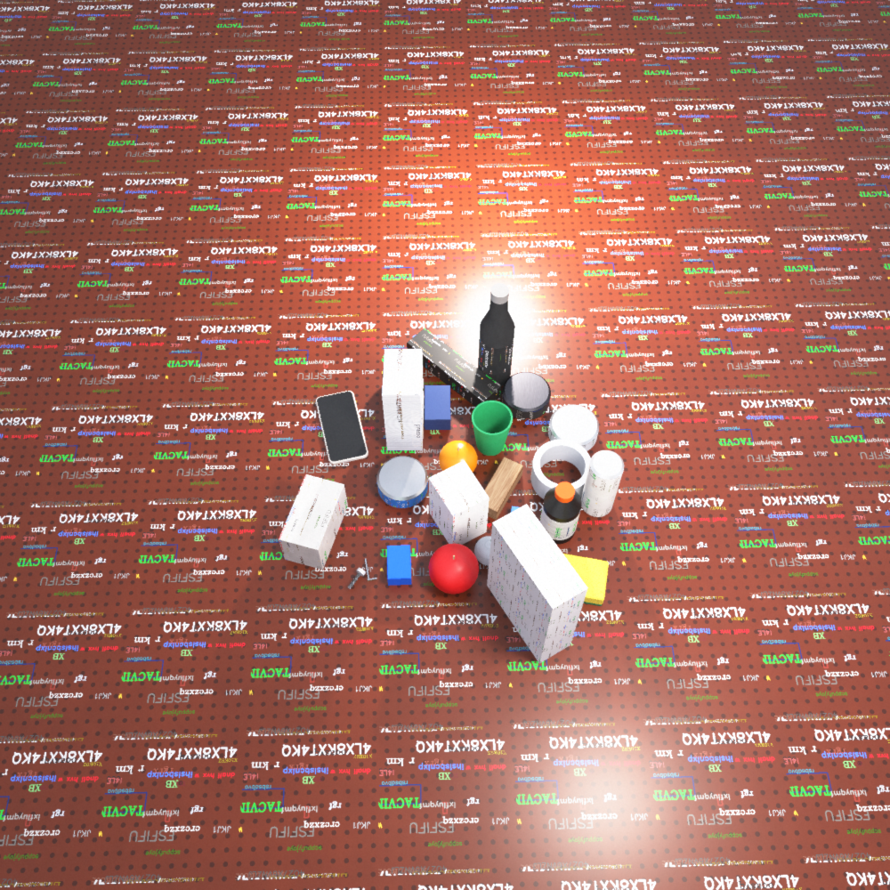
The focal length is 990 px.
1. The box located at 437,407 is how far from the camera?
I'd estimate 1.72 m.
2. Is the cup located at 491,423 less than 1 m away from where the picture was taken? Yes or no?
no
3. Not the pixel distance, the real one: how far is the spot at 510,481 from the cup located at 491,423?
About 0.12 m.
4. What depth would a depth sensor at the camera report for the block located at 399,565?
Looks like 1.57 m.
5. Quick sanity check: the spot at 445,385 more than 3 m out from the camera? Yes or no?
no
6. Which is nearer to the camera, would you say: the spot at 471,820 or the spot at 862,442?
Closer: the spot at 471,820
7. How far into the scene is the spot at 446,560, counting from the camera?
That's 1.52 m.
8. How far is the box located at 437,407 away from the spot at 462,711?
My estimate is 0.52 m.
